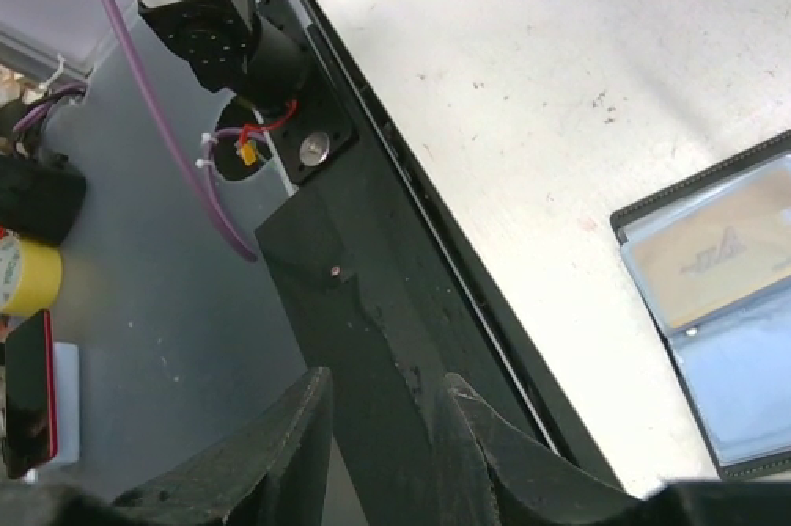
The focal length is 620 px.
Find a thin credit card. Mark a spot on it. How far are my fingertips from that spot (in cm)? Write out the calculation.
Where the fingertips would meet: pixel (381, 381), depth ≈ 14.9 cm
Thin credit card: pixel (765, 231), depth ≈ 31.0 cm
Ahead = object depth - fingertip depth = 31.0 - 14.9 = 16.1 cm
Right of the fingertips ≈ 19.1 cm
Down from the fingertips ≈ -5.5 cm
Straight-line distance = sqrt(ahead^2 + right^2 + down^2) = sqrt(16.1^2 + 19.1^2 + (-5.5)^2) = 25.6 cm
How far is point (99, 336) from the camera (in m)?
0.626
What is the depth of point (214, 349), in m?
0.528
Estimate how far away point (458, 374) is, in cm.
39.8
